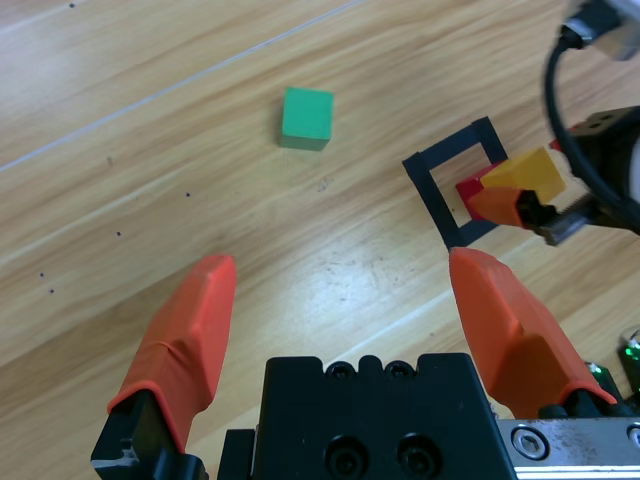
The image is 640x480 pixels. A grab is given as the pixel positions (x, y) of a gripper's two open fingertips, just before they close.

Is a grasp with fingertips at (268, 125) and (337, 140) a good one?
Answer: Yes

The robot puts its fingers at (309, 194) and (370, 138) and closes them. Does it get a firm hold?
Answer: No

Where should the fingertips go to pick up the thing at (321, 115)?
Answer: [[269, 120], [337, 129]]

